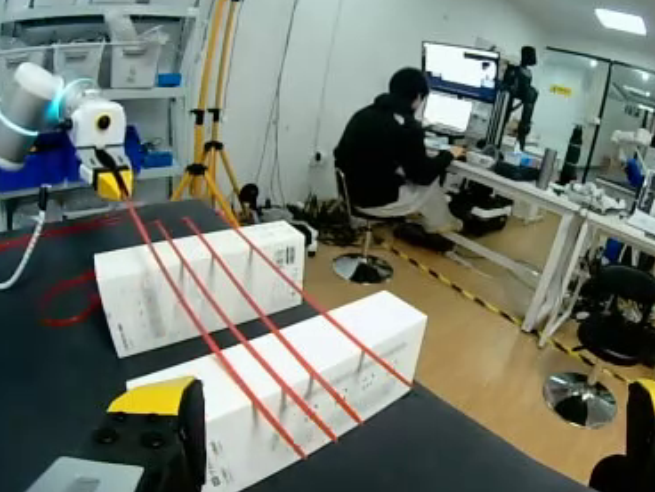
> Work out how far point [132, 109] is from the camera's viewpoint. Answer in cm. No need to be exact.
~201 centimeters
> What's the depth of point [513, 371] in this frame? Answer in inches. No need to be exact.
~59 inches
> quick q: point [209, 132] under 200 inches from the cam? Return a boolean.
true
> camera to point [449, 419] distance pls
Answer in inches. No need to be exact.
~14 inches
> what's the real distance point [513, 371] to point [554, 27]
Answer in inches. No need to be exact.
~203 inches
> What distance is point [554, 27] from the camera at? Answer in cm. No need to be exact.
~406 centimeters
